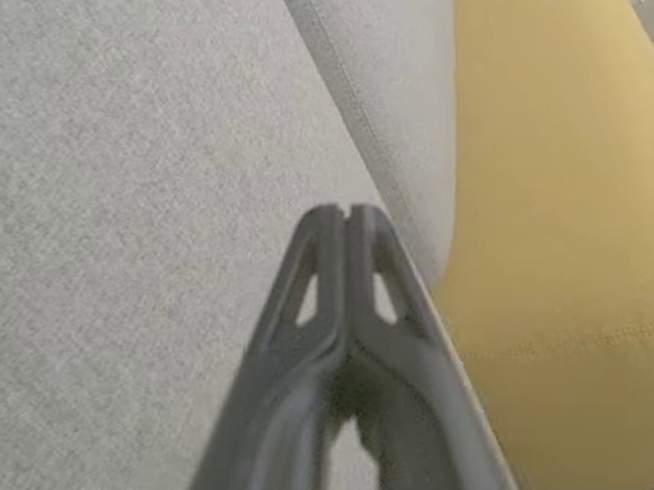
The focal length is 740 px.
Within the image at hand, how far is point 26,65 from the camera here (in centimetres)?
20.6

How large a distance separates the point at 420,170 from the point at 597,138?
36.4cm

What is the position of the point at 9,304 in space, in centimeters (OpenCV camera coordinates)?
(-7.9, 1.5, 18.8)

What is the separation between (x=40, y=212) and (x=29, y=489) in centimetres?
7.0

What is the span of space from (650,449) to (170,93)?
0.800m

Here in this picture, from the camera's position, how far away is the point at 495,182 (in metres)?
1.015

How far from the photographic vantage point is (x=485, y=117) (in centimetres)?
115.0

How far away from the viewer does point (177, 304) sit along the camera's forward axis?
0.818 feet

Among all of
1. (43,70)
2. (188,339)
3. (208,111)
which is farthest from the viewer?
(208,111)

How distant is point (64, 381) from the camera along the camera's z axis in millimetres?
200

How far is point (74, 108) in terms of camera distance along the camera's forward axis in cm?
22.1

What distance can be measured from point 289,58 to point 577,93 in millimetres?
814

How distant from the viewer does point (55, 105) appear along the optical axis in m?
0.214

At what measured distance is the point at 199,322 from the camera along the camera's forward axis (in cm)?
25.7

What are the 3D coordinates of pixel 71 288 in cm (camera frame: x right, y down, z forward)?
(-7.0, 1.1, 20.8)

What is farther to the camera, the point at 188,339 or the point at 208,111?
the point at 208,111

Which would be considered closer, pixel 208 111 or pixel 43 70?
pixel 43 70

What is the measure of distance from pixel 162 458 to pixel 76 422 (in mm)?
37

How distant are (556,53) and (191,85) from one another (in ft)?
3.475

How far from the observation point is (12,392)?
185 mm

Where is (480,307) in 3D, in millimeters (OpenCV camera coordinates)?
(178, 71, 868)

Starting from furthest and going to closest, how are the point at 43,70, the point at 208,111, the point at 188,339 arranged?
the point at 208,111 > the point at 188,339 > the point at 43,70
